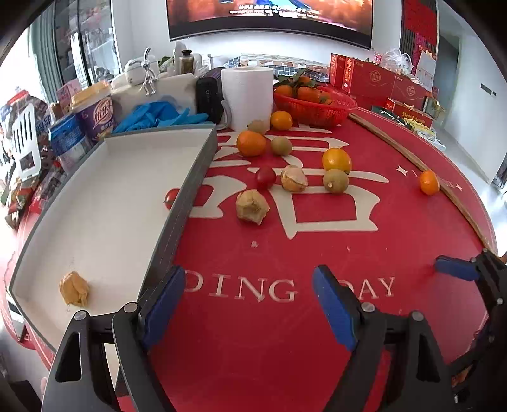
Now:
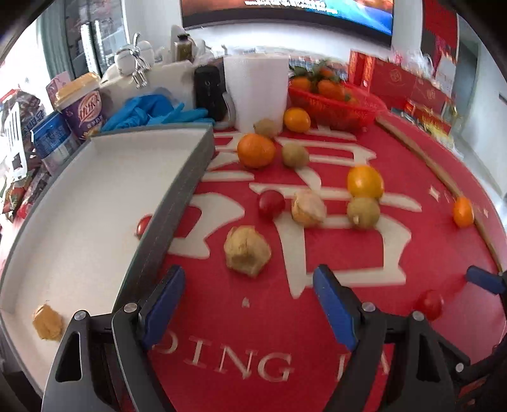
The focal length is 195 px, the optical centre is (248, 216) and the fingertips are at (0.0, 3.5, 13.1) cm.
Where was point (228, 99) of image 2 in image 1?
[225, 105]
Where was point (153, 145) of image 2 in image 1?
[165, 143]
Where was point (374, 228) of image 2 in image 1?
[346, 192]
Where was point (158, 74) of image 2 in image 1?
[165, 84]
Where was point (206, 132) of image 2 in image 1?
[211, 131]
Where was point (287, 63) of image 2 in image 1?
[272, 74]
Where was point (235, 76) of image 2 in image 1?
[231, 87]
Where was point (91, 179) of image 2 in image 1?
[108, 173]
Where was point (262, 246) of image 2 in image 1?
[263, 202]
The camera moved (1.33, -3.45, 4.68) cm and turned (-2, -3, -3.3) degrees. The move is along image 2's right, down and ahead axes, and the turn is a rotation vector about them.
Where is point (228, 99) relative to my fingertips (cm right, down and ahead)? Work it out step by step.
In image 1: (225, 105)
Lens distortion: significant, but it mostly cancels in the depth
With the camera's turn undone = (225, 105) rotated by (2, 3, 3.3) degrees = (242, 95)
Disparity in x = 242 - 228 = 14 px
Pixels from centre = 242 - 248 = -6 px
Depth = (focal length * move right - pixels from centre * move ahead) / disparity = (195 * 1.33 - (-6) * 4.68) / 14 = (259.35 - (-28.08)) / 14 = 287.43 / 14 = 20.5 cm
Right of the camera: about -2.5 cm
Down from the camera: about -14.1 cm
Offset = (right, down, depth) - fingertips = (-2.5, -14.1, 20.5) - (0.0, 3.5, 13.1) = (-2.5, -17.6, 7.4) cm
Is that point where the fingertips would close? no
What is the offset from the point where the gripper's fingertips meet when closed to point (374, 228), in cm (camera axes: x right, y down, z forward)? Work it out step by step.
In image 1: (346, 192)
Lens distortion: too large to triangulate
Estimated depth: about 13.7 cm
Right of the camera: about 10.4 cm
Down from the camera: about 1.0 cm
Offset = (right, down, depth) - fingertips = (10.4, 1.0, 13.7) - (0.0, 3.5, 13.1) = (10.4, -2.5, 0.6) cm
Is that point where the fingertips would close? no
